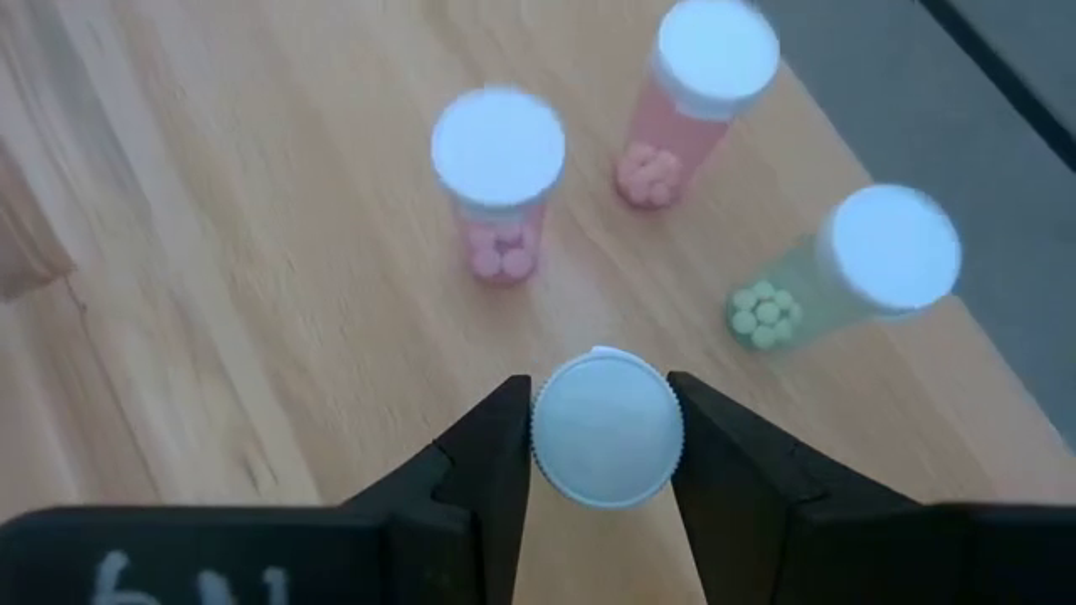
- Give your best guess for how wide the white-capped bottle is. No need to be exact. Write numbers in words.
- twenty-five millimetres
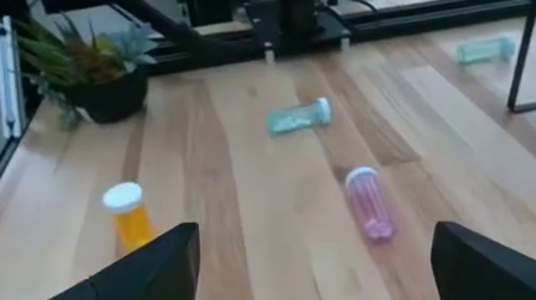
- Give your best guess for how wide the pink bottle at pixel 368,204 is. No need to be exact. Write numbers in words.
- twenty-eight millimetres
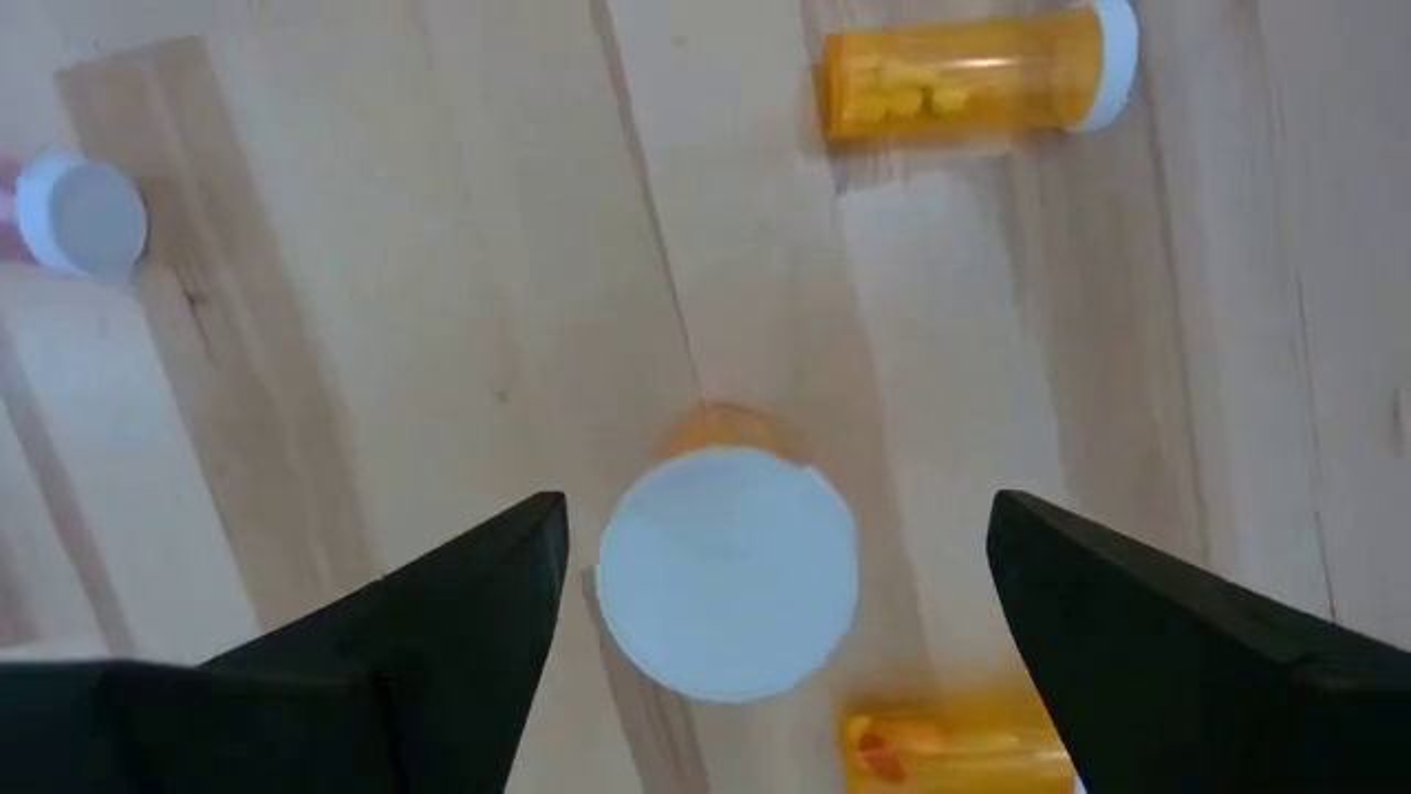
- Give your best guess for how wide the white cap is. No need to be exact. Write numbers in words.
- forty-three millimetres
